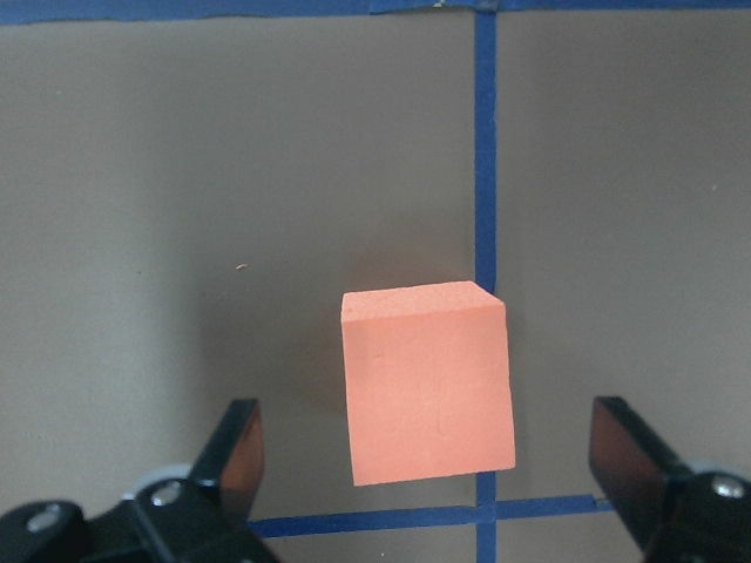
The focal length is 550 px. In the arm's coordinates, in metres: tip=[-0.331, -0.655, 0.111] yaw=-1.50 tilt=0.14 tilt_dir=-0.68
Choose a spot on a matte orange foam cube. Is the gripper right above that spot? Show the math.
Matte orange foam cube: at (426, 346)
Where the gripper would land: (410, 377)
Gap right in the picture: about 0.007 m
Gap up in the picture: about 0.012 m
Picture right, in the arm's axes = (cos(yaw), sin(yaw)) = (cos(-1.50), sin(-1.50)) = (0.071, -0.997)
Picture up, in the arm's axes = (-sin(yaw), cos(yaw)) = (0.997, 0.071)
Move = gap right * picture right + gap up * picture up = 0.007 * (0.071, -0.997) + 0.012 * (0.997, 0.071) = (0.012, -0.006) m
Goal = tip + move = (-0.331, -0.655) + (0.012, -0.006) = (-0.319, -0.661) m
Distance to move = sqrt(0.012^2 + (-0.006)^2) = 0.013 m
Lined up (within 0.02 m)? 0.013 < 0.02, so yes
